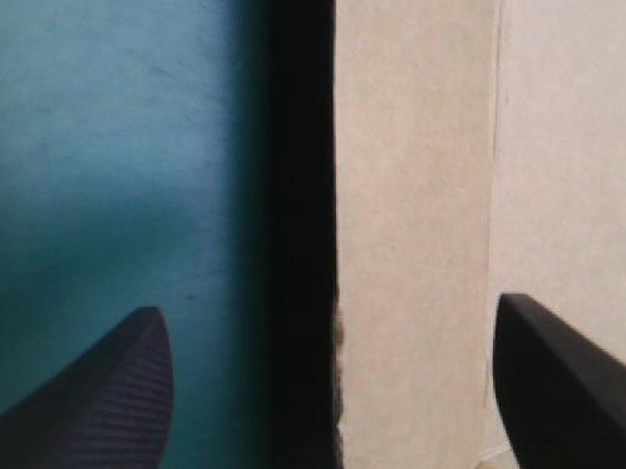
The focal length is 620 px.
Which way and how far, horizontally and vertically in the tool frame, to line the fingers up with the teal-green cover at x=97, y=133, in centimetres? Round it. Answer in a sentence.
To line the gripper up with the teal-green cover at x=97, y=133 in its own frame, it should move 6 cm left and 3 cm up.
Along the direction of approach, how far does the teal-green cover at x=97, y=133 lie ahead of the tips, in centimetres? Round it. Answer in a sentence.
Along where the gripper points, the separation between its tips and the teal-green cover at x=97, y=133 is 6 cm.
